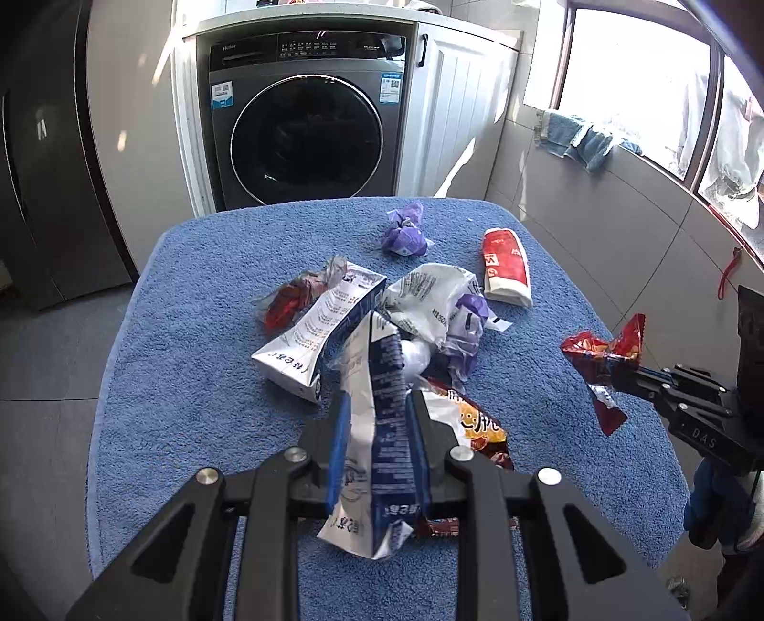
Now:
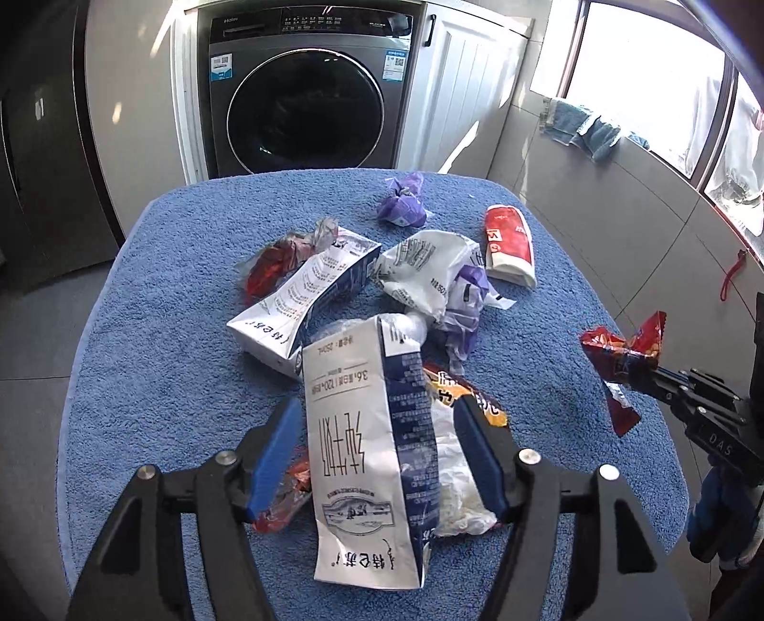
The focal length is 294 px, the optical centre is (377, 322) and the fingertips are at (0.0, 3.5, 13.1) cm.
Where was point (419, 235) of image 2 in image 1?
[420, 269]
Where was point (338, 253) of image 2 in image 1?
[348, 287]
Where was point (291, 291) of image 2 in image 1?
[307, 324]
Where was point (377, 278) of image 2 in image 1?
[384, 309]
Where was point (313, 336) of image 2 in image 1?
[328, 363]
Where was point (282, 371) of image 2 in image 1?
[304, 397]
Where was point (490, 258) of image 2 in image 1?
[488, 282]
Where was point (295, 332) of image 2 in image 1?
[314, 362]
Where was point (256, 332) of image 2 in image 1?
[278, 363]
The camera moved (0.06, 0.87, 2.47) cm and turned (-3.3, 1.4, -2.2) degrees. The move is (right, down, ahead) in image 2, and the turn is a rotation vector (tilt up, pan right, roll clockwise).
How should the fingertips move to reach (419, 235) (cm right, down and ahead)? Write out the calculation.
Match in image 1: (420, 269)
Lens distortion: too large to triangulate
Depth by eye ~ 21.6 cm
Right of the camera ~ 3.2 cm
Down from the camera ~ -6.6 cm
Offset = (right, down, depth) - fingertips = (3.2, -6.6, 21.6) - (0.0, 3.5, 13.1) = (3.2, -10.1, 8.5) cm
Between the fingers? no
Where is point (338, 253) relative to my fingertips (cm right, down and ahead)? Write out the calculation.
Match in image 1: (348, 287)
Lens distortion: too large to triangulate
Depth by eye ~ 21.9 cm
Right of the camera ~ -3.0 cm
Down from the camera ~ -5.3 cm
Offset = (right, down, depth) - fingertips = (-3.0, -5.3, 21.9) - (0.0, 3.5, 13.1) = (-3.0, -8.8, 8.8) cm
Between the fingers? no
